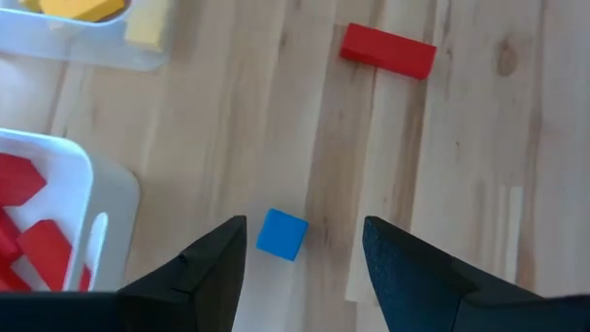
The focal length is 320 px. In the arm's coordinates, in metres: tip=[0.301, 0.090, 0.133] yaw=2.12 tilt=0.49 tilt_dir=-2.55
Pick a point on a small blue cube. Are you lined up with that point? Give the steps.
Small blue cube: pixel (280, 238)
Going straight down, the gripper lands at: (300, 227)
Gap right in the image ~ -0.015 m
Gap up in the image ~ -0.009 m
Image right, in the arm's axes = (cos(yaw), sin(yaw)) = (cos(2.12), sin(2.12)) = (-0.522, 0.853)
Image up, in the arm's axes = (-sin(yaw), cos(yaw)) = (-0.853, -0.522)
Move = gap right * image right + gap up * image up = -0.015 * (-0.522, 0.853) + (-0.009) * (-0.853, -0.522) = (0.016, -0.008) m
New position = tip + move = (0.301, 0.090) + (0.016, -0.008) = (0.317, 0.082) m
Distance to move = sqrt(0.016**2 + (-0.008)**2) = 0.018 m
Lined up (within 0.02 m)? 0.018 < 0.02, so yes
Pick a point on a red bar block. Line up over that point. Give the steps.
Red bar block: pixel (45, 246)
Going straight down, the gripper lands at: (300, 227)
Gap right in the image ~ -0.197 m
Gap up in the image ~ -0.015 m
Image right, in the arm's axes = (cos(yaw), sin(yaw)) = (cos(2.12), sin(2.12)) = (-0.522, 0.853)
Image up, in the arm's axes = (-sin(yaw), cos(yaw)) = (-0.853, -0.522)
Move = gap right * image right + gap up * image up = -0.197 * (-0.522, 0.853) + (-0.015) * (-0.853, -0.522) = (0.116, -0.160) m
New position = tip + move = (0.301, 0.090) + (0.116, -0.160) = (0.417, -0.070) m
Distance to move = sqrt(0.116**2 + (-0.160)**2) = 0.198 m
Lined up to begin with (within 0.02 m)? 0.198 >= 0.02, so no
